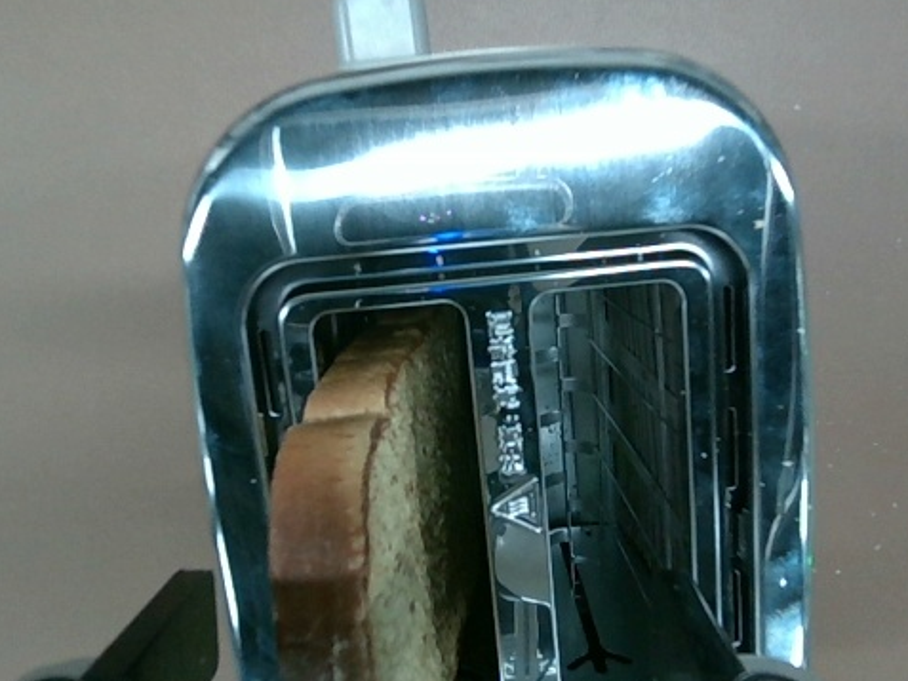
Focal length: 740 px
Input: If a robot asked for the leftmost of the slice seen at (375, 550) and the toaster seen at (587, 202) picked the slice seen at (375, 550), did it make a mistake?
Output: no
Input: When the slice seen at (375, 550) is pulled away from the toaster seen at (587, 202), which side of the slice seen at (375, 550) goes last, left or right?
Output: right
